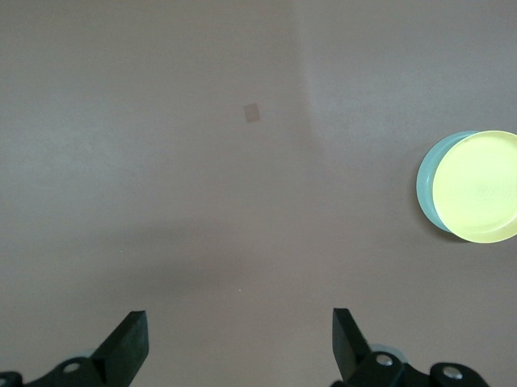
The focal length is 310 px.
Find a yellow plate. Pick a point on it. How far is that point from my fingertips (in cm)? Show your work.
Where the fingertips would meet: pixel (241, 315), depth ≈ 16.4 cm
Yellow plate: pixel (474, 185), depth ≈ 53.3 cm
Ahead = object depth - fingertip depth = 53.3 - 16.4 = 36.9 cm
Right of the fingertips ≈ 37.7 cm
Down from the fingertips ≈ -8.3 cm
Total distance = √(ahead² + right² + down²) = √(36.9² + 37.7² + (-8.3)²) = 53.4 cm
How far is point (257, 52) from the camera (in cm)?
52.6
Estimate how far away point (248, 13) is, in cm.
52.0
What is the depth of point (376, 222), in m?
0.552
